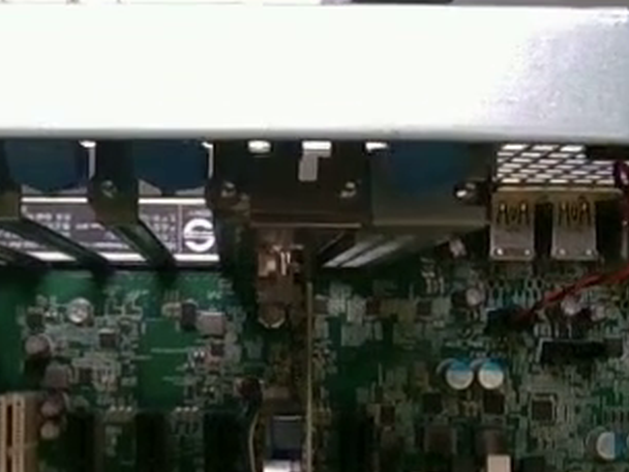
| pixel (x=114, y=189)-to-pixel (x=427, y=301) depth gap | 4.6 in |
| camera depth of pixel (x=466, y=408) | 9.9 in |
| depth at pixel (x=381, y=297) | 10.0 in |
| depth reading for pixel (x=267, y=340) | 9.8 in |
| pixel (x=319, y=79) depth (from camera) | 4.0 in |
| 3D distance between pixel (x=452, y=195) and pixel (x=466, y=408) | 4.9 in |
